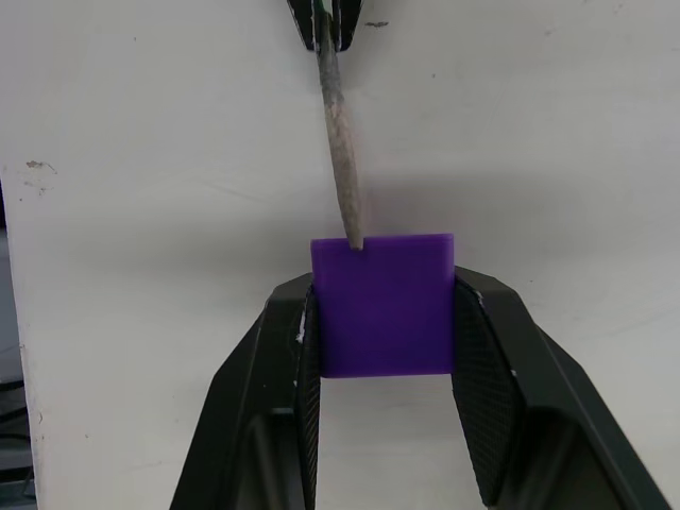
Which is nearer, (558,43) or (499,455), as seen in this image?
(499,455)

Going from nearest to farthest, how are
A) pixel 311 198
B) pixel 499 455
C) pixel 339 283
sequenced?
pixel 499 455 → pixel 339 283 → pixel 311 198

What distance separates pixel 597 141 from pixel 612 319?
0.155 ft

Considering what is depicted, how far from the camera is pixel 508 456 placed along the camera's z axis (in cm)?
6.1

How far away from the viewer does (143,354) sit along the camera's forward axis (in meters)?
0.11

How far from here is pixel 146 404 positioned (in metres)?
0.11

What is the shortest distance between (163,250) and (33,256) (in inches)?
1.35

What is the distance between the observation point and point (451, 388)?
0.10 m

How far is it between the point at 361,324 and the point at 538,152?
67 mm

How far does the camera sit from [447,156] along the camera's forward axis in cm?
10.8

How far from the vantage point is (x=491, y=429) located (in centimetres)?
6.6

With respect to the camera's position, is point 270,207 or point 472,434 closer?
point 472,434

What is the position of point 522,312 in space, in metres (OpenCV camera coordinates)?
(0.031, 0.010, 0.070)

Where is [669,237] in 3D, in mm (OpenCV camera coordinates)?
(88, -4, 110)

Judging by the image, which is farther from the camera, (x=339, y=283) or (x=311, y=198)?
(x=311, y=198)

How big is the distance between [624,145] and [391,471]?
0.331 feet

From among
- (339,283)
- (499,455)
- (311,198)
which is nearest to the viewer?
(499,455)

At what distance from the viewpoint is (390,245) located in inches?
3.33

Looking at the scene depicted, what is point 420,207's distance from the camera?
0.349 feet

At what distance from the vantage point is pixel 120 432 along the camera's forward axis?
0.11 meters

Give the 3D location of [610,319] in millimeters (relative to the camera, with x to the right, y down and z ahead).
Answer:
(72, 18, 109)

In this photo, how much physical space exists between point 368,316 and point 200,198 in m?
0.06

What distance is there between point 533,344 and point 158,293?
0.09 metres
